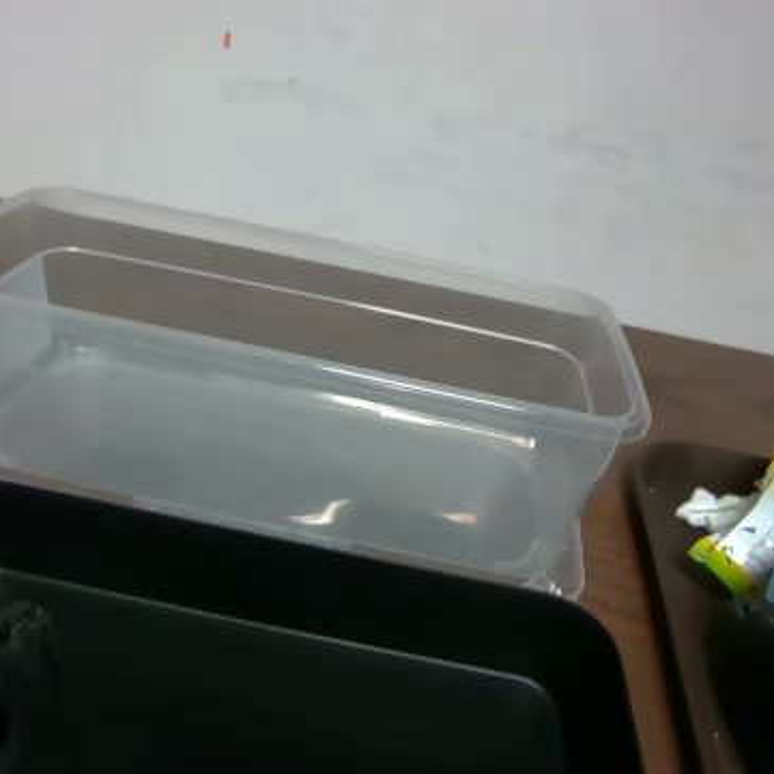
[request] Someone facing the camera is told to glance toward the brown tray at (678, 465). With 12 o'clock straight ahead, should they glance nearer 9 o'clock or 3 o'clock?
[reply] 9 o'clock
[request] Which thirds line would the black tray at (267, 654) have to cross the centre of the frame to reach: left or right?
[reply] right
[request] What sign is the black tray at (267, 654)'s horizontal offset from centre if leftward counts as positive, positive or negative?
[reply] positive
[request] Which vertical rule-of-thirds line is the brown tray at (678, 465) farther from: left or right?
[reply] left
